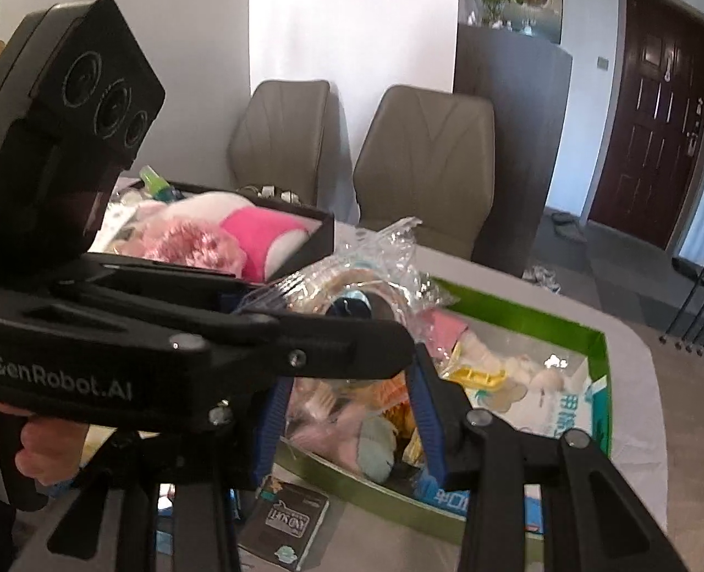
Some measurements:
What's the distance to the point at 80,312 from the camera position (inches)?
About 1.8 in.

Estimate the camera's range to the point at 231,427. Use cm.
About 7.2 cm.

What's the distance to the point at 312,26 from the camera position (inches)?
About 38.9 in.

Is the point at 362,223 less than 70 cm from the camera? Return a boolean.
False

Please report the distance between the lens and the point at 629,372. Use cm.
About 29.3 cm.

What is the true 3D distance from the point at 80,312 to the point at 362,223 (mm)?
About 1151 mm.

